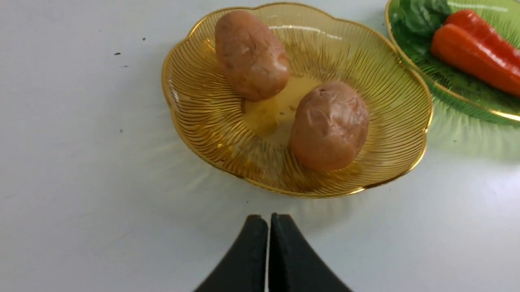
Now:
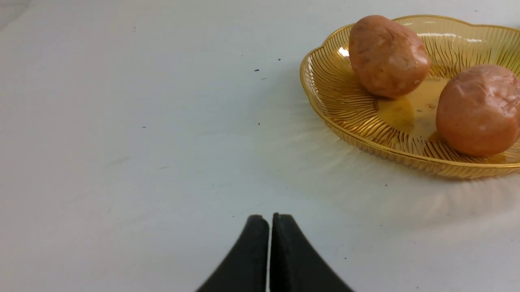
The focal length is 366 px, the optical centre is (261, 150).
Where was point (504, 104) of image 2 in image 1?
[345, 131]
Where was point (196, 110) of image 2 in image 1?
[43, 113]
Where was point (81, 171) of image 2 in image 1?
out of view
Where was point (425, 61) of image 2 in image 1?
[285, 70]
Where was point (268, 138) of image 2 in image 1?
[130, 149]
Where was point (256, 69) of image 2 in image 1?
[117, 53]
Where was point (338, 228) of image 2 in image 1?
[198, 254]
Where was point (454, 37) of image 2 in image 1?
[318, 32]
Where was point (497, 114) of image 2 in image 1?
[337, 144]
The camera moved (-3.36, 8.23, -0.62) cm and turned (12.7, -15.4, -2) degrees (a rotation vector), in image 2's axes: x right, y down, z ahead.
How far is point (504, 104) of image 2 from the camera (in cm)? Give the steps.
In image 1: (345, 131)
Lens distortion: small
Without the rotation = (345, 131) rotated by (-12.7, 15.4, 2) degrees = (460, 221)
Parallax in y = 221 − 104 = 117 px
Pixels from centre = 221 − 150 = 71 px
Depth = (focal length × move down − pixels from centre × move ahead) / parallax = (366 × 8.23 − 71 × (-0.62)) / 117 = (3012.18 − (-44.02)) / 117 = 3056.2 / 117 = 26.1 cm
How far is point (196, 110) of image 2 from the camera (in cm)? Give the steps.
In image 1: (43, 113)
Lens distortion: small
Without the rotation = (43, 113) rotated by (-12.7, 15.4, 2) degrees = (160, 189)
Parallax in y = 189 − 110 = 79 px
Pixels from centre = 189 − 150 = 39 px
Depth = (focal length × move down − pixels from centre × move ahead) / parallax = (366 × 8.23 − 39 × (-0.62)) / 79 = (3012.18 − (-24.18)) / 79 = 3036.36 / 79 = 38.4 cm
